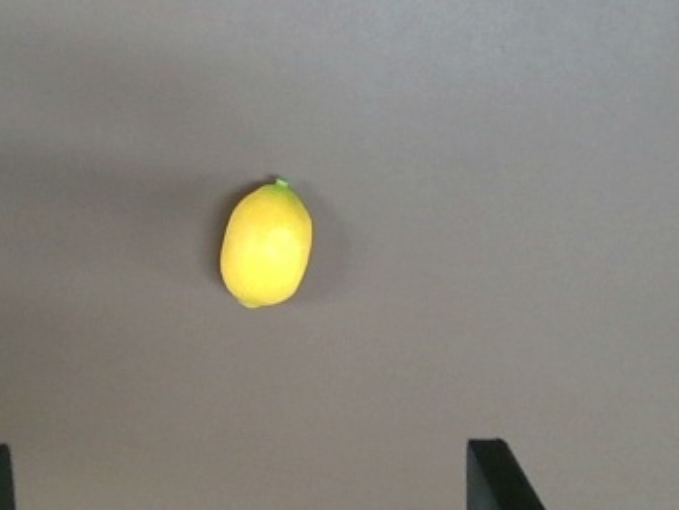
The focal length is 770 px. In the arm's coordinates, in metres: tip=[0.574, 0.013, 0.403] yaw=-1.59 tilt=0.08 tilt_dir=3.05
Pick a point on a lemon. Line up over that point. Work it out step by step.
Lemon: pixel (269, 239)
Going straight down, the gripper lands at: (275, 145)
Error right in the picture: about -0.005 m
Error up in the picture: about -0.055 m
Picture right, in the arm's axes = (cos(yaw), sin(yaw)) = (cos(-1.59), sin(-1.59)) = (-0.019, -1.000)
Picture up, in the arm's axes = (-sin(yaw), cos(yaw)) = (1.000, -0.019)
Move = error right * picture right + error up * picture up = -0.005 * (-0.019, -1.000) + (-0.055) * (1.000, -0.019) = (-0.055, 0.006) m
Target = tip + move = (0.574, 0.013) + (-0.055, 0.006) = (0.519, 0.019) m
Length of the move = sqrt((-0.055)^2 + 0.006^2) = 0.055 m
Lined up already (within 0.02 m)? 0.055 >= 0.02, so no
